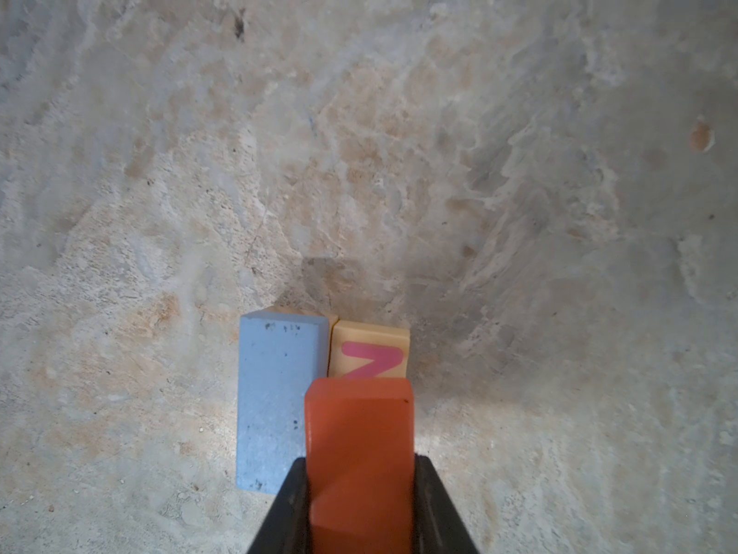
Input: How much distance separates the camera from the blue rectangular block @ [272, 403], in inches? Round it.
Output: 4
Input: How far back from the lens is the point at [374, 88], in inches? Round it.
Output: 5
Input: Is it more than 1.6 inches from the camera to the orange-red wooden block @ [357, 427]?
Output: Yep.
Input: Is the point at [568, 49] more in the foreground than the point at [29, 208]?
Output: Yep.
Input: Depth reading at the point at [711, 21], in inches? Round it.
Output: 5
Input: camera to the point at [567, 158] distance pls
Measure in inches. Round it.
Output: 5
